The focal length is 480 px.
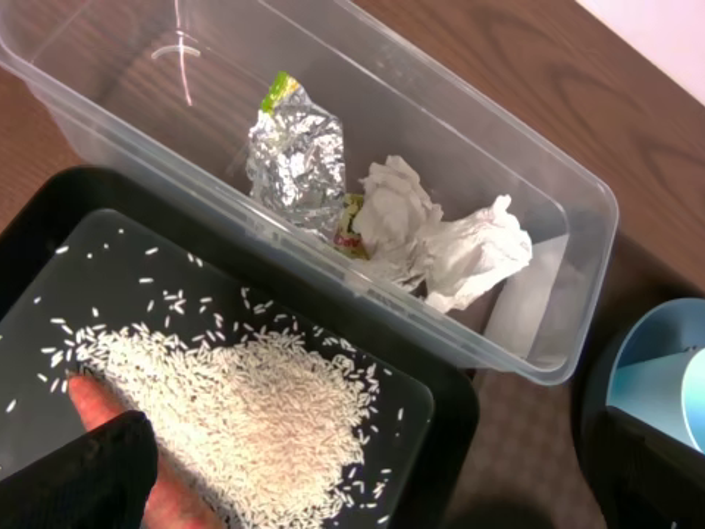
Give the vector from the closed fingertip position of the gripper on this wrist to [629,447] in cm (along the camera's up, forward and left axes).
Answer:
(0.3, -1.6, -4.5)

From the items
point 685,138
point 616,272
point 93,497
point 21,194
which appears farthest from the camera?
point 685,138

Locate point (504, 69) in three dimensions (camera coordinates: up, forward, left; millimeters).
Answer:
(173, 418, -135)

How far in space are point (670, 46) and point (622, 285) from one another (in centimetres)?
25.9

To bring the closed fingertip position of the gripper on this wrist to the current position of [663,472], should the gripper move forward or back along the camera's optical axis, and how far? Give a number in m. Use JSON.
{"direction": "back", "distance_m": 0.025}

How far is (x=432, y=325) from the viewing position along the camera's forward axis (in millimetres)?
236

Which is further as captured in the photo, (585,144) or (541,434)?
(585,144)

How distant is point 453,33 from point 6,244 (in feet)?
1.197

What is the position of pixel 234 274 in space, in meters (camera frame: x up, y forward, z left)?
(-0.006, 0.297, 0.073)

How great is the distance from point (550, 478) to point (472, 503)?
65 mm

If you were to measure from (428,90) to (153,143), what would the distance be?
0.512 feet

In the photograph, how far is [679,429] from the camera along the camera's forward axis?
272 millimetres

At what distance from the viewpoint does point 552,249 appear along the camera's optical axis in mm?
310

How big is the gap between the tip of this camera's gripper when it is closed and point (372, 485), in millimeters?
222

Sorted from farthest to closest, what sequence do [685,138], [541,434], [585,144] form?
1. [685,138]
2. [585,144]
3. [541,434]

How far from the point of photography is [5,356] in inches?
9.92

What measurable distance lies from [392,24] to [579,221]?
22.7cm

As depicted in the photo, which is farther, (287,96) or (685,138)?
(685,138)

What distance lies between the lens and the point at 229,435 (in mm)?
274

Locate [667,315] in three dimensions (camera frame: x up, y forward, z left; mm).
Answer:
(-38, 350, -237)

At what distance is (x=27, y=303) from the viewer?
261 millimetres

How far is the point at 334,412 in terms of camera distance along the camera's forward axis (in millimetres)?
295

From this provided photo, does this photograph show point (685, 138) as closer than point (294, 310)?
No

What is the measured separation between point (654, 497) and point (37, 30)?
288 millimetres

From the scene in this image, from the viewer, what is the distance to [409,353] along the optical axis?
0.304 meters

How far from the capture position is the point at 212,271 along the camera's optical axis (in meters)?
0.295

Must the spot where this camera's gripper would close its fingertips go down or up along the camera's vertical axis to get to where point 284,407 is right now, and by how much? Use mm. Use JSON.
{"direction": "down", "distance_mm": 52}
